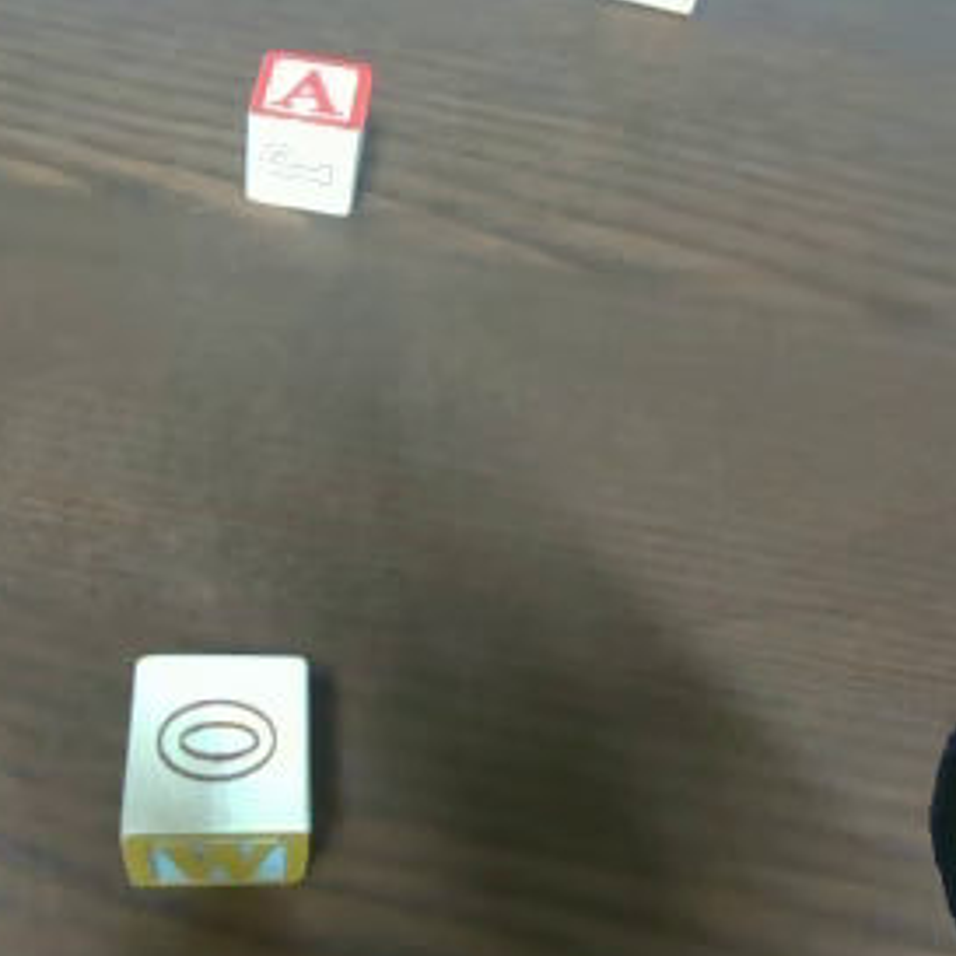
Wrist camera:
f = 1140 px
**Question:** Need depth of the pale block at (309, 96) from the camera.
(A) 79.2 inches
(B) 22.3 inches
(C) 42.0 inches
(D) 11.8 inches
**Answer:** (D)

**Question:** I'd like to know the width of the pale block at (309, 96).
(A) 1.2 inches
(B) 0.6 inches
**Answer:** (A)

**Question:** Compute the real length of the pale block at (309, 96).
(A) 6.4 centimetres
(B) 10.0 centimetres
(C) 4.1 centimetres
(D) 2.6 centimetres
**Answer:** (C)

